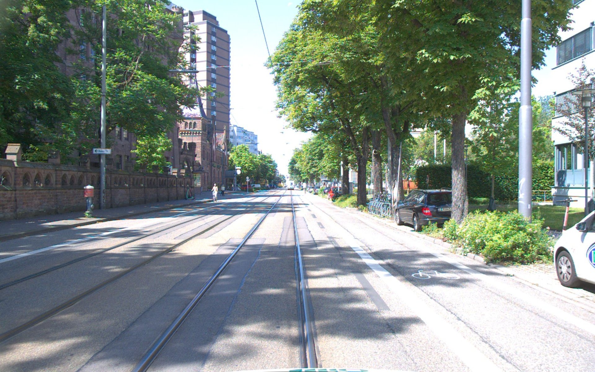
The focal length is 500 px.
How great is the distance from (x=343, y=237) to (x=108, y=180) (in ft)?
65.9

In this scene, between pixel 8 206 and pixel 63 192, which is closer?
pixel 8 206

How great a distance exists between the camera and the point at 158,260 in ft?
32.8

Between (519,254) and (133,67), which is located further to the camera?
(133,67)

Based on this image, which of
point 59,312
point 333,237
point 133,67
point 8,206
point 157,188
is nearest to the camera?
point 59,312

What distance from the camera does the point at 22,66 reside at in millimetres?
20981

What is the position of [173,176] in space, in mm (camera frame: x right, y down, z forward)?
(-11969, -586, 46301)

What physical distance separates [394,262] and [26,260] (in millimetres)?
7455

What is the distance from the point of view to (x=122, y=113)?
105 ft

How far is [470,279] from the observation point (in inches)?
329

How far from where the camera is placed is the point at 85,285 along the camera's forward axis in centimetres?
759

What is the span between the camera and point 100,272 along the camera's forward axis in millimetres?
8826

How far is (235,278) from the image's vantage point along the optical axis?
26.8 feet

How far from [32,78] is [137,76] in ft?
47.8

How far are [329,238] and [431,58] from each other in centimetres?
537

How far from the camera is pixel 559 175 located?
106 ft

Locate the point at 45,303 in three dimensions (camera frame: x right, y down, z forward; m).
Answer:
(-3.29, 1.47, 6.40)

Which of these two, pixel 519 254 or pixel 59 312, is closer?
pixel 59 312

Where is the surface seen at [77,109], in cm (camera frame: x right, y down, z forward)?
(-1708, -533, 3795)

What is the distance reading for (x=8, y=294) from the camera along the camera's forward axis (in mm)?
6915

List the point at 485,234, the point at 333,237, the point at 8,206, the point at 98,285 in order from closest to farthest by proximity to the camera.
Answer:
the point at 98,285 < the point at 485,234 < the point at 333,237 < the point at 8,206

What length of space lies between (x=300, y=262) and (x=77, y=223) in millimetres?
13007

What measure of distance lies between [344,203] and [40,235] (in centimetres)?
2518
